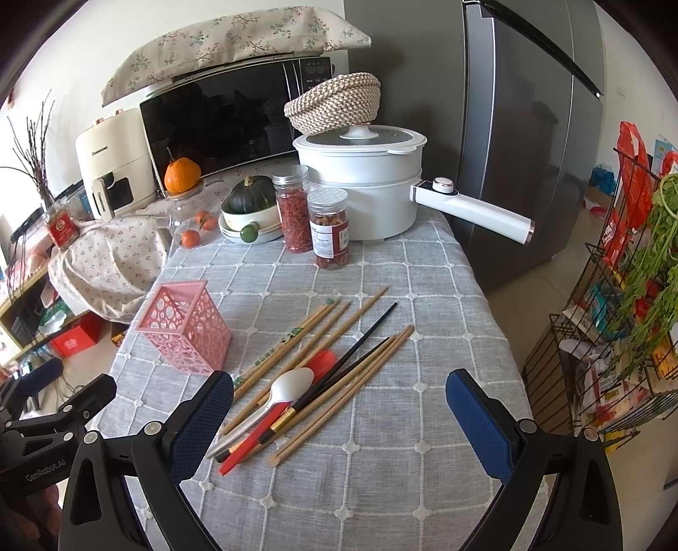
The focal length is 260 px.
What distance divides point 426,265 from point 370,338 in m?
0.17

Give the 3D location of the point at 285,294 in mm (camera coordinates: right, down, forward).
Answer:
(-82, -5, 386)

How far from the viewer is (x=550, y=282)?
30.91 inches

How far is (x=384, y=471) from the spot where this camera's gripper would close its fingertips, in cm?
15.6

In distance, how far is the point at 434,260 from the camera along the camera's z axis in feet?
1.36

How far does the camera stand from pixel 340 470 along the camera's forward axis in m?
0.21

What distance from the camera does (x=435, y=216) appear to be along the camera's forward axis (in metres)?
0.51

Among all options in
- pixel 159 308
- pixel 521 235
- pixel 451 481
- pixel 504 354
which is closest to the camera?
pixel 451 481

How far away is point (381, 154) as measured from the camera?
32.9 cm

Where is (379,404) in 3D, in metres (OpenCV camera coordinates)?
(0.042, 0.113, 0.261)

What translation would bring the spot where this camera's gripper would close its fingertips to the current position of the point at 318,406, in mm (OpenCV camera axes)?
(-25, 80, 135)

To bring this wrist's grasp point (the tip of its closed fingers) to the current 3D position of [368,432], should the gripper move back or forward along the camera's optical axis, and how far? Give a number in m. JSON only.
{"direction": "forward", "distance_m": 0.110}

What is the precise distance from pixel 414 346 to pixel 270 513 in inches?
9.82

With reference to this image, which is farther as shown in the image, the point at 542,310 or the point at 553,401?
the point at 542,310

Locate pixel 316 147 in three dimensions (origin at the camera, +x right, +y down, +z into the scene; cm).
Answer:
(-3.6, -22.4, 34.3)

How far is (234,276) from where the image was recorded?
422 millimetres

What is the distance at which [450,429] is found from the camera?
22.9cm

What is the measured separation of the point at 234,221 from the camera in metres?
0.44

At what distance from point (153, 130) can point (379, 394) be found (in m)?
0.66

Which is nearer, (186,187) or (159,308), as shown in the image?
(159,308)

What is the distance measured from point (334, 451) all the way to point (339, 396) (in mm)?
60

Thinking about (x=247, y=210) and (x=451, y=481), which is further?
(x=247, y=210)

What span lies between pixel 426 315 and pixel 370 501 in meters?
0.24

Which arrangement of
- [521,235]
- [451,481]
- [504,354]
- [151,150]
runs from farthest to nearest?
[151,150], [521,235], [504,354], [451,481]

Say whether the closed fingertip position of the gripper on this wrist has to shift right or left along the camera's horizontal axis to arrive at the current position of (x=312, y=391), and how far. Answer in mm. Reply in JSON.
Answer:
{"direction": "left", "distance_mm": 32}

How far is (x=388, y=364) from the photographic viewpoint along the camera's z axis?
29.4 centimetres

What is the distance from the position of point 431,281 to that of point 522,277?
2.265 ft
